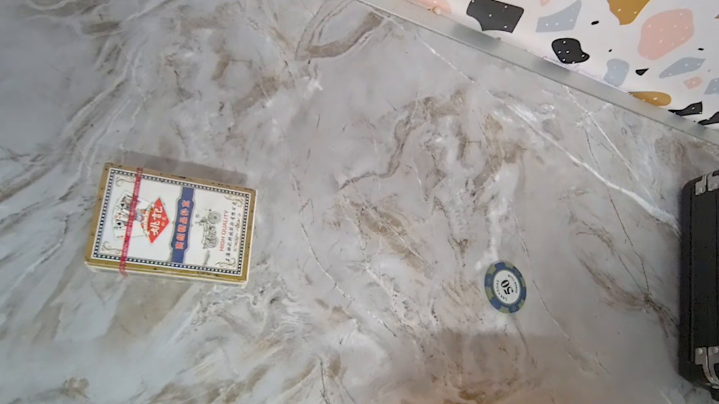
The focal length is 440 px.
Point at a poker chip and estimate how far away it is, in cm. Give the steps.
Pixel: (503, 280)
Edges: (505, 262), (505, 312)
Size in pixels = 312 - 262 = 50 px
Actual size: about 3.9 cm
Depth = focal length * actual size / size in pixels = 440 * 3.9 / 50 = 34.3 cm
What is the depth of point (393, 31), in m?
0.391
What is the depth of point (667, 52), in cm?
46.8
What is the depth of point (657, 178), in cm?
47.4
